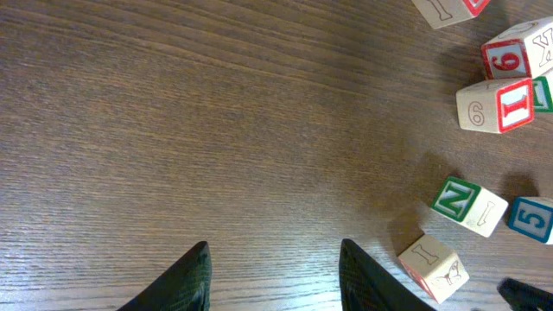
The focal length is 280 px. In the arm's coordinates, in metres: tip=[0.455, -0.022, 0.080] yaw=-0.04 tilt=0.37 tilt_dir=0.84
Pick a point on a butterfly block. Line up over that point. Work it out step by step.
Butterfly block: at (430, 262)
Where the gripper would land: (243, 184)
Gap right in the image ≈ 0.135 m
Gap up in the image ≈ -0.062 m
Image right, in the arm's axes = (cos(yaw), sin(yaw)) = (cos(-0.04), sin(-0.04)) = (0.999, -0.040)
Image up, in the arm's axes = (-sin(yaw), cos(yaw)) = (0.040, 0.999)
Move = gap right × image right + gap up × image up = 0.135 × (0.999, -0.040) + (-0.062) × (0.040, 0.999) = (0.132, -0.067) m
Target = tip + move = (0.455, -0.022) + (0.132, -0.067) = (0.587, -0.089) m
Distance to move = √(0.132² + (-0.067)²) = 0.148 m
Lined up before the move (within 0.02 m)? 0.148 ≥ 0.02, so no
